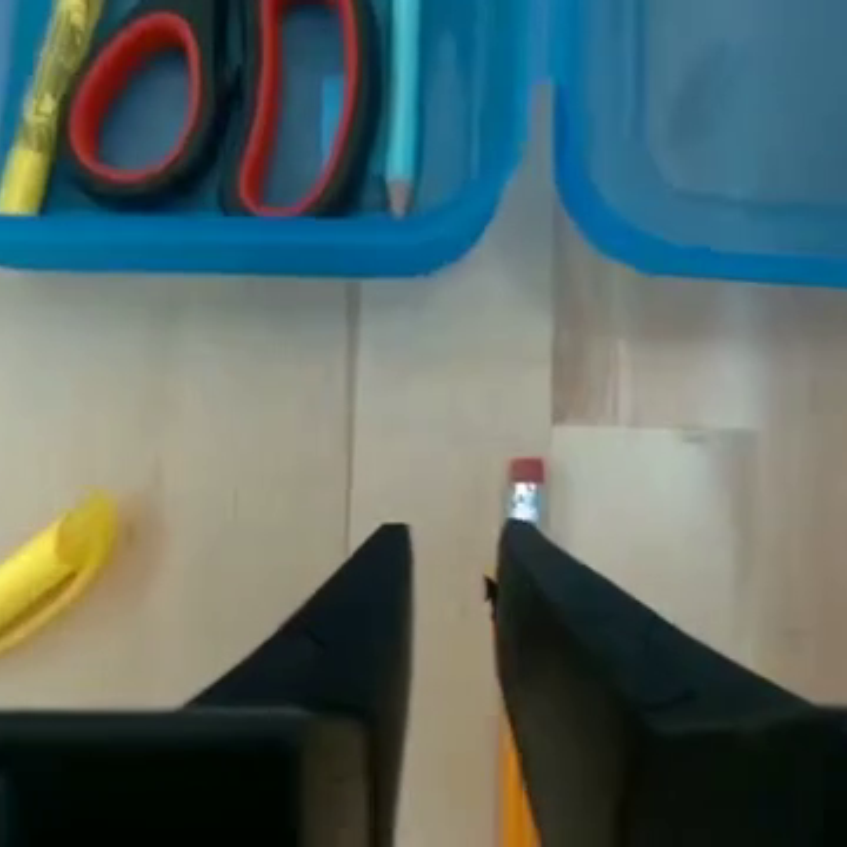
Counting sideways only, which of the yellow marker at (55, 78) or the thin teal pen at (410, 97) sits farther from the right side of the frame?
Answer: the yellow marker
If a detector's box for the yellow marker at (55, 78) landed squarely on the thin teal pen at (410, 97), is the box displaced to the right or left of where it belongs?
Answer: right
